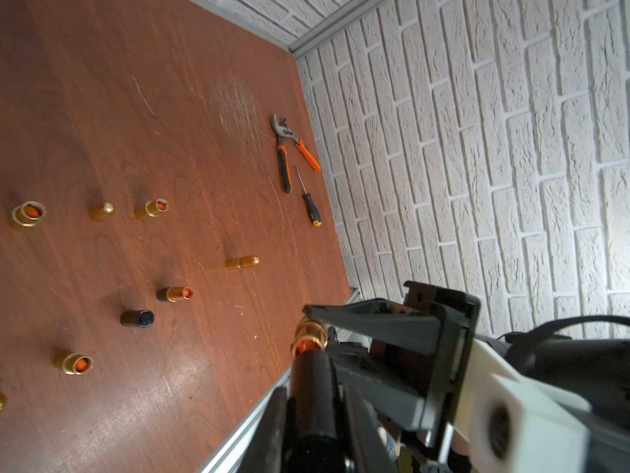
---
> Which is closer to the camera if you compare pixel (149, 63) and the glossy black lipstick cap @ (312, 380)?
The glossy black lipstick cap @ (312, 380).
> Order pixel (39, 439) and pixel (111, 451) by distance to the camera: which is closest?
Pixel (39, 439).
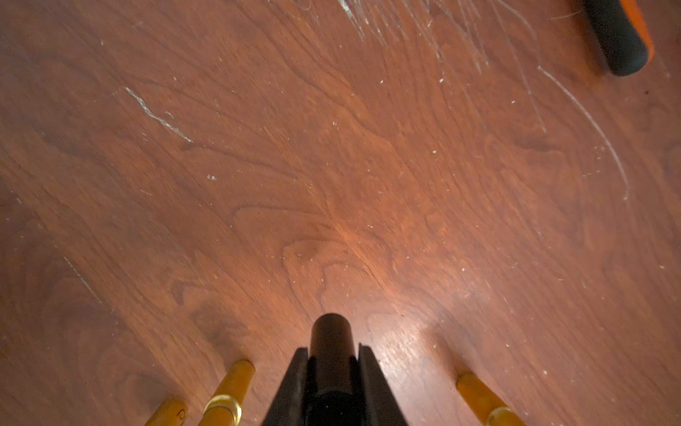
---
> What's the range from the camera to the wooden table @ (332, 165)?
168 mm.
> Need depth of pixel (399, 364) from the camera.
173 mm.
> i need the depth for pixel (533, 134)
178 mm.
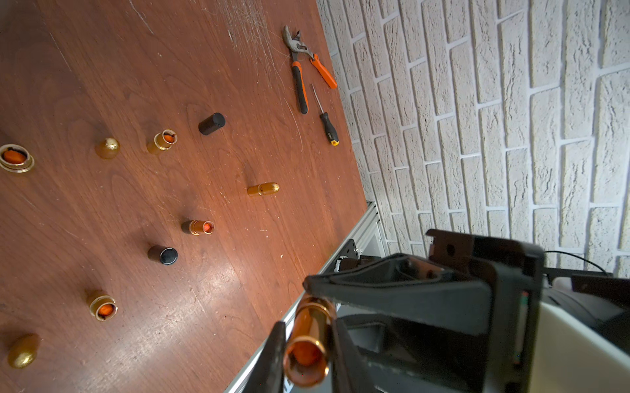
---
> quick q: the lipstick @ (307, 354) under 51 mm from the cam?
No.
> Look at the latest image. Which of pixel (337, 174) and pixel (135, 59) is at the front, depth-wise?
Pixel (135, 59).
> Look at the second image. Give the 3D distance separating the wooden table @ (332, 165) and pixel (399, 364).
142 mm.
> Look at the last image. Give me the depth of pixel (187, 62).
339 mm.
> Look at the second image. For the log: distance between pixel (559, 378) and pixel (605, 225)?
116 mm.
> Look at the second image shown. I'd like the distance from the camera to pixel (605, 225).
183 mm.
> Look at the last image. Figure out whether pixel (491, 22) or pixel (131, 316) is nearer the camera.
Pixel (131, 316).
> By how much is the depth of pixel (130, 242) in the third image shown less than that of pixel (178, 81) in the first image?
181 mm.
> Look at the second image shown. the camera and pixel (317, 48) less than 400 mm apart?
Yes.
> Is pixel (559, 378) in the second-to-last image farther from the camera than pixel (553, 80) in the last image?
No.
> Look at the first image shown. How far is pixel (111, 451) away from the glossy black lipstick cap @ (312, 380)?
387 mm.
